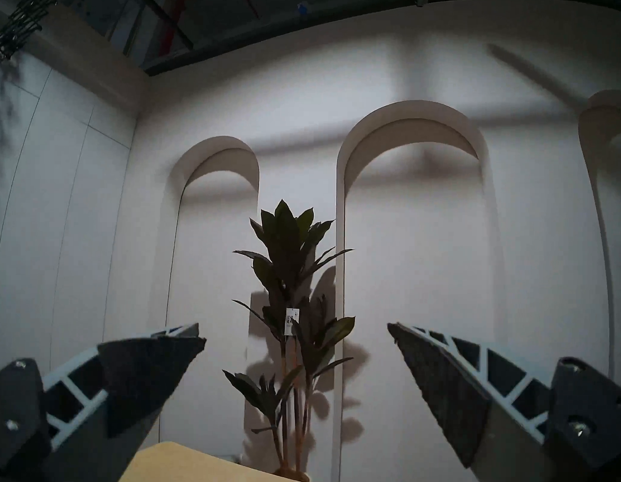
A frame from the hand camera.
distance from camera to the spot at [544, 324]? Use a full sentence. The distance between the lens and the spot at [544, 324] is 117cm.
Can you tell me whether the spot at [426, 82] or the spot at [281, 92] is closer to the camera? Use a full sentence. Looking at the spot at [426, 82] and the spot at [281, 92], the camera sits closer to the spot at [426, 82].
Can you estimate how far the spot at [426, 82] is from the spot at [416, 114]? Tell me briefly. Straight-line distance, the spot at [416, 114] to the spot at [426, 82]: 19cm.
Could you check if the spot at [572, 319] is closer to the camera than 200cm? yes
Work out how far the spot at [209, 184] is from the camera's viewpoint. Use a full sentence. Looking through the camera, the spot at [209, 184] is about 216cm away.
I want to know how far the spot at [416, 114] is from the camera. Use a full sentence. In camera coordinates, the spot at [416, 114] has a depth of 171cm.
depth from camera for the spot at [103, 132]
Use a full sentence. Relative to the camera, the spot at [103, 132] sits at a depth of 195cm.
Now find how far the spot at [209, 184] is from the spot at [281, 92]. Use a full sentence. The segment joining the spot at [281, 92] and the spot at [209, 184] has a length of 84cm.
